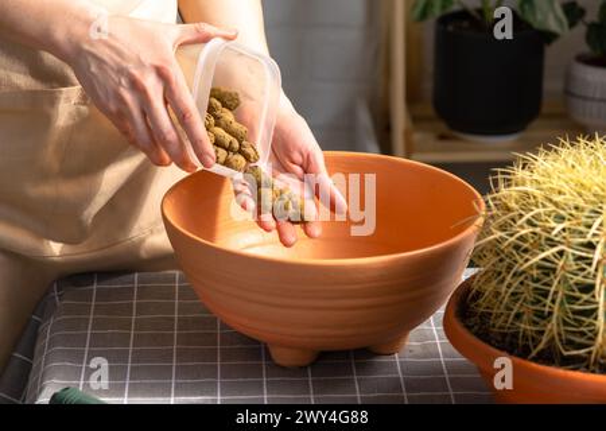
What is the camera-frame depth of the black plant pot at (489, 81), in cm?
265.6
